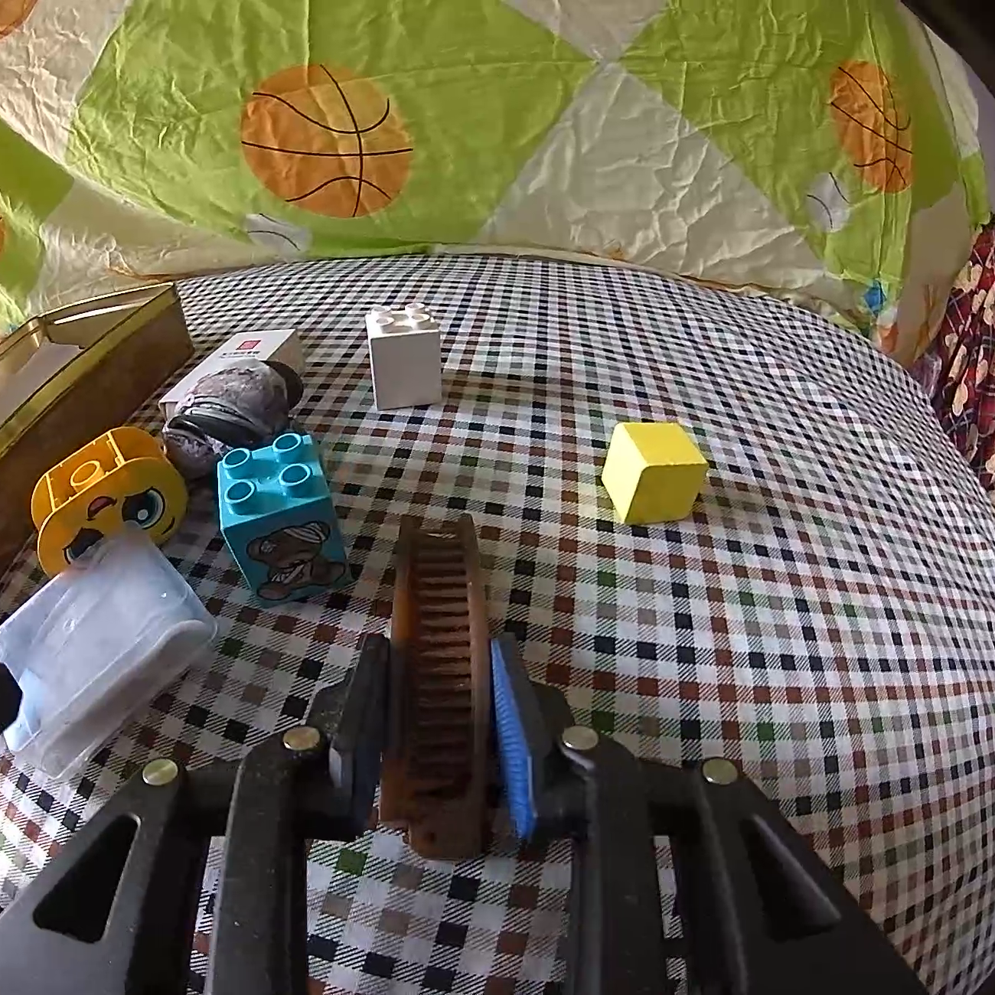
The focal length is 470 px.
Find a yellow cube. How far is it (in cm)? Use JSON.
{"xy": [655, 471], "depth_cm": 14.3}
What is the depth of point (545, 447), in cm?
19.3
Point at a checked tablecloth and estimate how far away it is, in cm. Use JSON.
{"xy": [773, 612], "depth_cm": 13.1}
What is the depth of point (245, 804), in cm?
5.9
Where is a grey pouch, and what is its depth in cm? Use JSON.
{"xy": [238, 405], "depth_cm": 14.3}
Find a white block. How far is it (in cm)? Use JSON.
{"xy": [402, 359], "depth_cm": 19.7}
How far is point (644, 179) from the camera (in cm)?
29.4
